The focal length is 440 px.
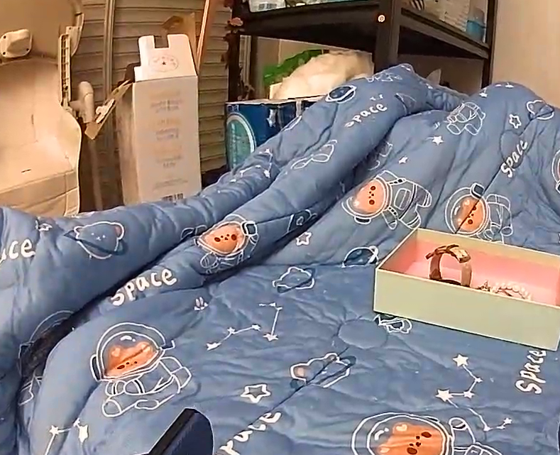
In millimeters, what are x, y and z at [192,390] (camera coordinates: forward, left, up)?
(319, 72, -123)

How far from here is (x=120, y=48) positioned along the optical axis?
1.519 metres

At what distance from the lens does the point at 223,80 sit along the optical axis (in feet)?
6.461

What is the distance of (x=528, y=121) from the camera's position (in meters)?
0.577

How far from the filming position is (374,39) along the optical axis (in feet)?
3.661

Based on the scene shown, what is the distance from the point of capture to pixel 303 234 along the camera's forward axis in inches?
22.31

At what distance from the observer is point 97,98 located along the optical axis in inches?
58.71

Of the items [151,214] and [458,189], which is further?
[458,189]

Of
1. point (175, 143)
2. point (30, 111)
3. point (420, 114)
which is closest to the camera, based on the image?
point (420, 114)

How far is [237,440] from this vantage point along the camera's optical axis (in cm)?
26.9

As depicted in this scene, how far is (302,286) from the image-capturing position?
50.3cm

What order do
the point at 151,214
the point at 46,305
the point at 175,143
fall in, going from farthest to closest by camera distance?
the point at 175,143 → the point at 151,214 → the point at 46,305

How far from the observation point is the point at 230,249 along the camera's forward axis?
50.5 centimetres

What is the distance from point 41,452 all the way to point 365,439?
259mm

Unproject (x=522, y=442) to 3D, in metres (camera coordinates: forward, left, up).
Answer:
(0.245, -0.166, -0.152)

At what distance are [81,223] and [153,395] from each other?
203 mm

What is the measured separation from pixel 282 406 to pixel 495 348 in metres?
0.215

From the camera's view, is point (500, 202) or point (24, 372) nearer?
point (24, 372)

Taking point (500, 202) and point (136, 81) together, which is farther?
point (136, 81)

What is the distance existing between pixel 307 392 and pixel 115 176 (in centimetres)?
129.8

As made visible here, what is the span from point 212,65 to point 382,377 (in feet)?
5.979

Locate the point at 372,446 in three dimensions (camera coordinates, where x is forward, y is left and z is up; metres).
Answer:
(0.262, -0.057, -0.147)

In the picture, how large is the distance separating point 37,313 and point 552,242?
0.651 m
